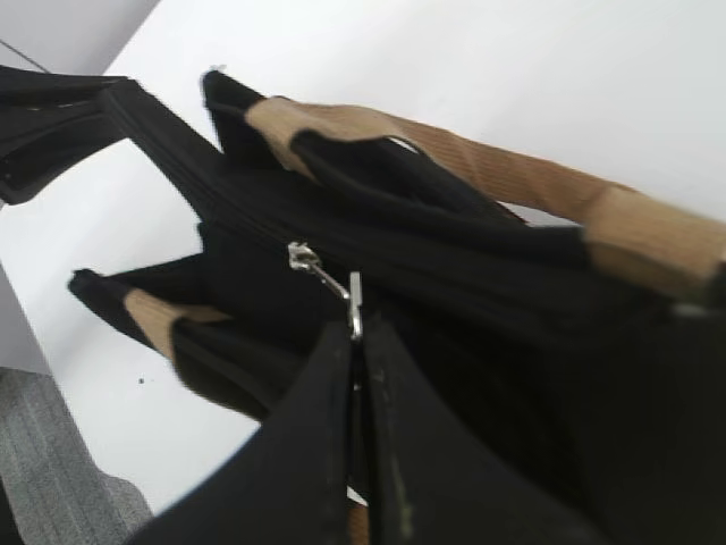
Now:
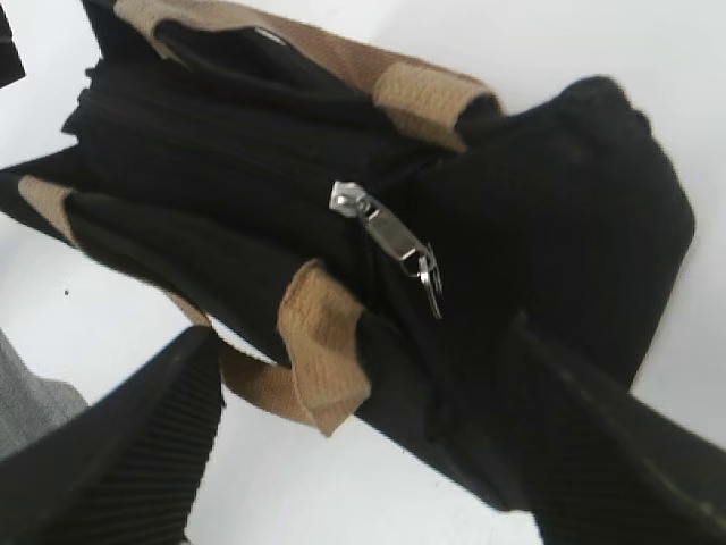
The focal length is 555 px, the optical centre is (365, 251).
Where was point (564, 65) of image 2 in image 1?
[690, 149]
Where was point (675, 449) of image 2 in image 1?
on the gripper
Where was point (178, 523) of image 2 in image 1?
on the gripper
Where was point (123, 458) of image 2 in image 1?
on the gripper
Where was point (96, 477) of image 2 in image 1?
on the gripper
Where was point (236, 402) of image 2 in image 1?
hidden
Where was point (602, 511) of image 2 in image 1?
on the gripper
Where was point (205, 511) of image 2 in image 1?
out of view
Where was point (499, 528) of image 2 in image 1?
out of view
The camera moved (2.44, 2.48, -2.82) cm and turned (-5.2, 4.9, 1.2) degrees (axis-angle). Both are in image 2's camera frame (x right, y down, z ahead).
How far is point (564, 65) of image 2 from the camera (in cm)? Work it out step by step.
Match in image 1: (690, 149)
Lens distortion: small
Without the rotation = (690, 149) rotated by (5.2, -4.9, -1.2) degrees = (633, 96)
Parallax in x = 633 - 564 = 69 px
Pixels from centre = 633 - 365 = 268 px
Depth = (focal length * move right - pixels from centre * move ahead) / parallax = (555 * 2.44 - 268 * (-2.82)) / 69 = (1354.2 - (-755.76)) / 69 = 2109.96 / 69 = 30.6 cm
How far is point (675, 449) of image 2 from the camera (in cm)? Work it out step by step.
Match in image 1: it moves with the camera, so can't triangulate
Estimated depth ≈ 7.3 cm
